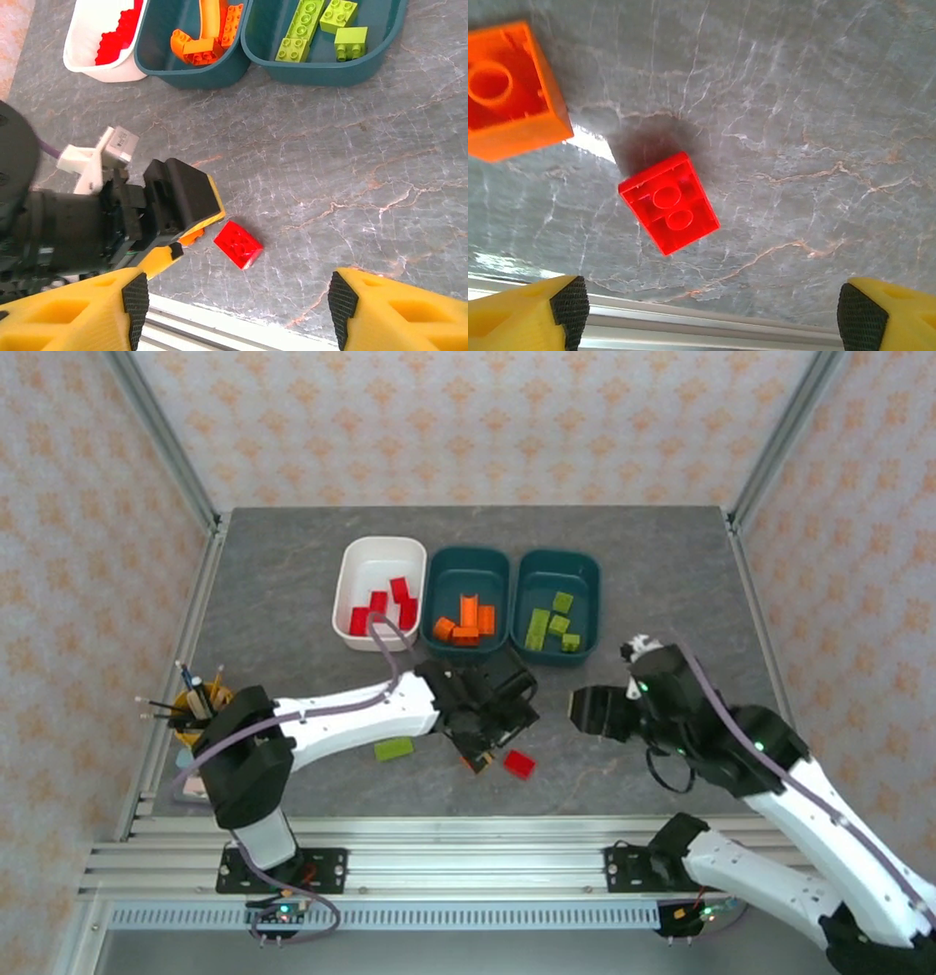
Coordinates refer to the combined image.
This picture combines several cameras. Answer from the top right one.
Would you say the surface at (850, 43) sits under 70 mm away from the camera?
No.

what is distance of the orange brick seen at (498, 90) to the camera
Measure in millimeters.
105 mm.

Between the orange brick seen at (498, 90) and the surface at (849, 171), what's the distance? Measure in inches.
7.7 in.

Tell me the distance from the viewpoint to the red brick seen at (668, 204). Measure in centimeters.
14.8 cm.

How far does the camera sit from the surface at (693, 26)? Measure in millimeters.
129 mm.

